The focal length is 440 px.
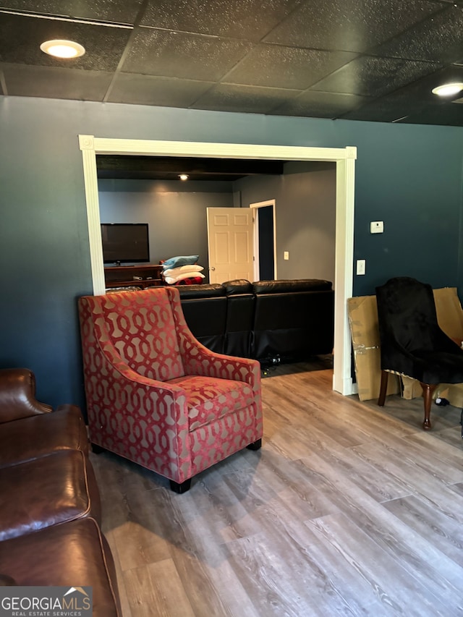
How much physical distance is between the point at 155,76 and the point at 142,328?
1530 mm

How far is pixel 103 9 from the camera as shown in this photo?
1.69 m

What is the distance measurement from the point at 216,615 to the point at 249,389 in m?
1.31

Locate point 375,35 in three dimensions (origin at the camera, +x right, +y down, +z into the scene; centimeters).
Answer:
(66, -126, 202)

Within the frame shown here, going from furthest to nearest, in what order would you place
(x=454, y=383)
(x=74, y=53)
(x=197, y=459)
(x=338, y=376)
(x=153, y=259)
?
(x=153, y=259) > (x=338, y=376) > (x=454, y=383) > (x=197, y=459) > (x=74, y=53)

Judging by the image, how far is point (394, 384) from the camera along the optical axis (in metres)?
3.82

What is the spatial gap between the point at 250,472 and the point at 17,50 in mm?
2534

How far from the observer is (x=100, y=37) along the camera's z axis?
192 cm

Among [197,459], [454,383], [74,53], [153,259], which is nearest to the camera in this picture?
[74,53]

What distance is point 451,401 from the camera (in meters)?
3.56

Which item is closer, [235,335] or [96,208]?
[96,208]

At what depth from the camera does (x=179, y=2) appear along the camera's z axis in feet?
5.48

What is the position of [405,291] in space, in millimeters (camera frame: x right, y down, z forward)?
(1399, -134, 3510)

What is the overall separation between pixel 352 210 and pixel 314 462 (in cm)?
205

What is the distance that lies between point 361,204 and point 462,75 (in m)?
1.23

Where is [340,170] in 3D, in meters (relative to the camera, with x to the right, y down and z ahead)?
(0.90, -1.14, 3.60)

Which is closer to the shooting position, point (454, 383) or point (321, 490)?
point (321, 490)

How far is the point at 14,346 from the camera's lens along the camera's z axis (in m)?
2.89

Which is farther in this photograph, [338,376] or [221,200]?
[221,200]

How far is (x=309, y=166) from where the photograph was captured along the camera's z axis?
588 cm

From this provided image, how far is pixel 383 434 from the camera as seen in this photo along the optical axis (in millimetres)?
3068

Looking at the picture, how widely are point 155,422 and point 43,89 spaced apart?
6.70ft

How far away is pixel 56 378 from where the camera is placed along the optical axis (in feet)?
9.87
